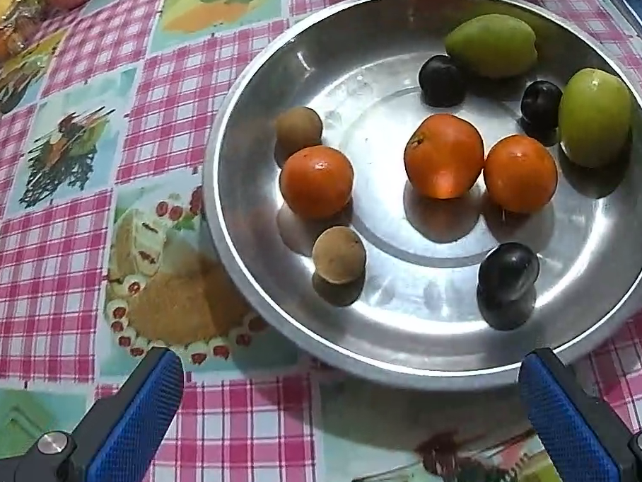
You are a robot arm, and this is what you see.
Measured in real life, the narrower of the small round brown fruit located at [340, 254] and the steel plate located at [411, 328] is the small round brown fruit.
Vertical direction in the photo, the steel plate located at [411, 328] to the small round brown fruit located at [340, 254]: up.
